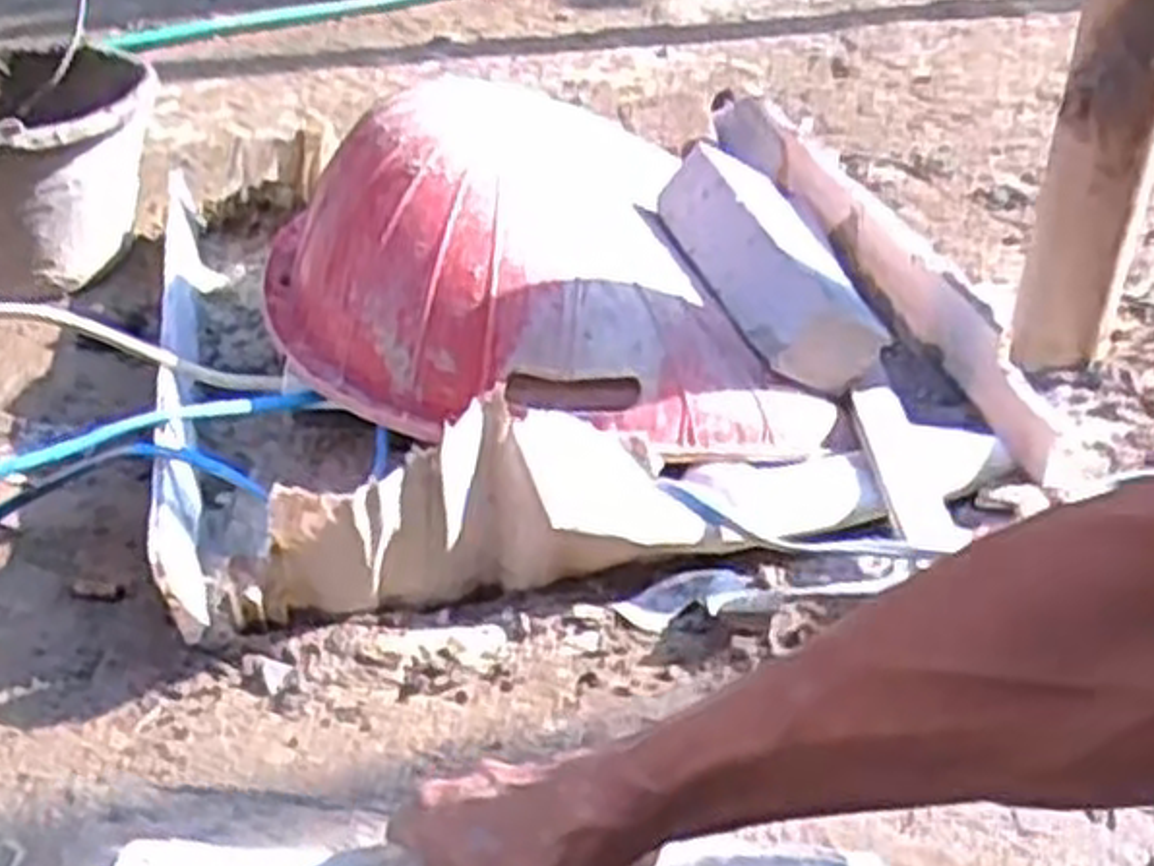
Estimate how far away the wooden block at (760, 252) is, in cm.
90.6
